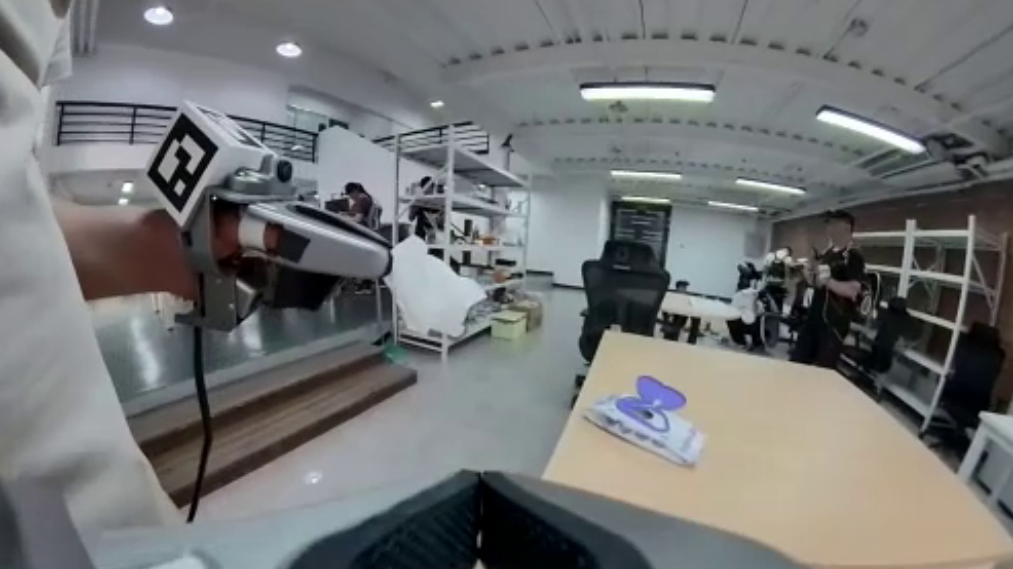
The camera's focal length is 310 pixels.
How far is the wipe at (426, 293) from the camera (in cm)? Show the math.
True size ≈ 6.6 cm
Endpoints: (392, 267), (466, 324)
Size in pixels = √((466 - 392)² + (324 - 267)²) = 93 px
Distance from the camera = focal length × true size / size in pixels = 310 × 6.6 / 93 = 22.0 cm
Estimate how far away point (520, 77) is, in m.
2.976
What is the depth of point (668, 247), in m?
5.834
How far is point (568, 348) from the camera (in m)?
3.418
